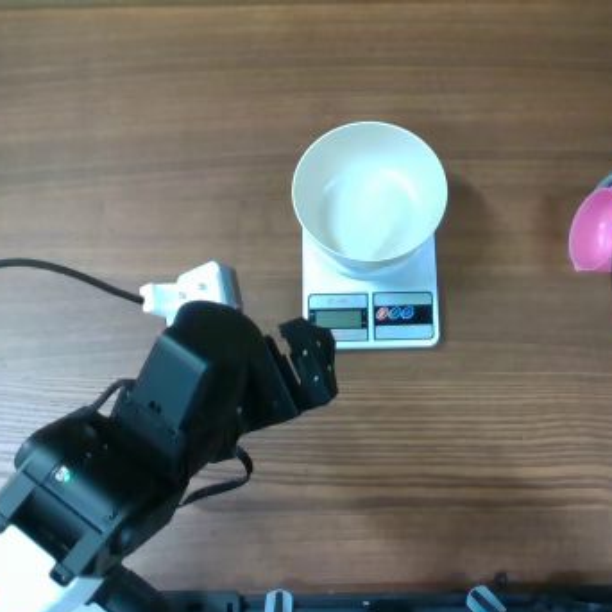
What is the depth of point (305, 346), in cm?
60.8
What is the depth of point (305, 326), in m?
0.605
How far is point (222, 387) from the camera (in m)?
0.494
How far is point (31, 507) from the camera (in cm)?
44.8
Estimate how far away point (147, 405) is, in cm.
48.5
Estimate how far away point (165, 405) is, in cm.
48.0
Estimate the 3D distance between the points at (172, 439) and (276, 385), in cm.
12.6
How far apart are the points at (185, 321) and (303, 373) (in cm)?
14.3
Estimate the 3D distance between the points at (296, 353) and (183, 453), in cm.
12.8
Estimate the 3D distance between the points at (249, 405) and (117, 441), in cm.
11.2
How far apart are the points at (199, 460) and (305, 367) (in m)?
0.115
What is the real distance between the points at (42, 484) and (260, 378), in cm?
18.8
